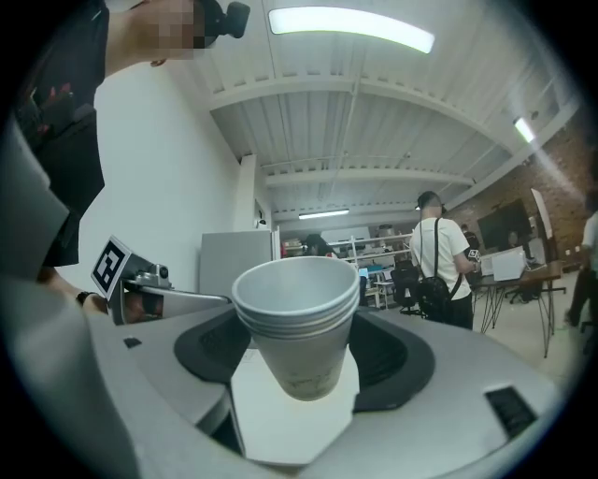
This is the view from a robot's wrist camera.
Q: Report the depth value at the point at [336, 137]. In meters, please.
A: 1.743 meters from the camera.
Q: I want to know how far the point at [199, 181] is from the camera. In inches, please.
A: About 39.6 inches.
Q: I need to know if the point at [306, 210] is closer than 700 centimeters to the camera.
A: Yes
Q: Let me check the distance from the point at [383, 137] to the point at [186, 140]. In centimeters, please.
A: The distance is about 244.2 centimeters.
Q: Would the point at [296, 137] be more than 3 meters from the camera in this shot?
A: No
